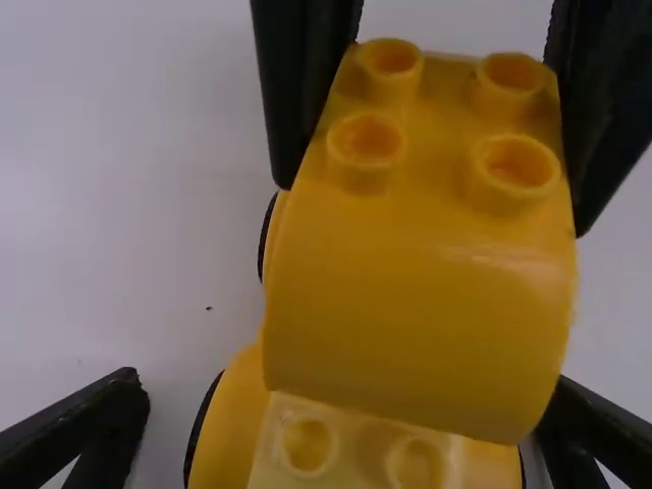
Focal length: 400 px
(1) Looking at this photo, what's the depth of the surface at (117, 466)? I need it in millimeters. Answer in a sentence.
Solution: The z-distance from the camera to the surface at (117, 466) is 84 mm.
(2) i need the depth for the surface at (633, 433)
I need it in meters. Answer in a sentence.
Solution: The z-distance from the camera to the surface at (633, 433) is 0.06 m.
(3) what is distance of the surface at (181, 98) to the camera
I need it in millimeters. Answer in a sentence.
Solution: In camera coordinates, the surface at (181, 98) has a depth of 151 mm.
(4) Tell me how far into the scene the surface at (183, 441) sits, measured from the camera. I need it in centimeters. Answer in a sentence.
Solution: Measured from the camera, the surface at (183, 441) is 10 cm away.
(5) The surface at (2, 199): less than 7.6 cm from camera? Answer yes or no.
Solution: No.
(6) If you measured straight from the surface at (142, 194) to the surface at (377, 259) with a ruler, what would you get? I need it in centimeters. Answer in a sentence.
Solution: The direct distance between the surface at (142, 194) and the surface at (377, 259) works out to 11 cm.
